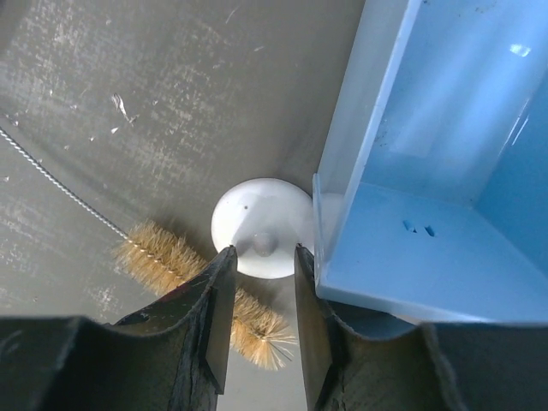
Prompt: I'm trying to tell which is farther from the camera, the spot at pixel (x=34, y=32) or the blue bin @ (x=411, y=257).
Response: the spot at pixel (x=34, y=32)

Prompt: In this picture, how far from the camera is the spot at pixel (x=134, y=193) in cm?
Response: about 15 centimeters

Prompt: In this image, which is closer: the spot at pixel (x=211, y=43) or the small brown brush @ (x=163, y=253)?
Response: the spot at pixel (x=211, y=43)

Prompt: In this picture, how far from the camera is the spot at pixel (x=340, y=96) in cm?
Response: about 13 centimeters

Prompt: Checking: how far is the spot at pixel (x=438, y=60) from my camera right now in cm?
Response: about 12 centimeters

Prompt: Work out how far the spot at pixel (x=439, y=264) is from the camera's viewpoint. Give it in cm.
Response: about 10 centimeters

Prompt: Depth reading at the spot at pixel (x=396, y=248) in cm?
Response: about 10 centimeters

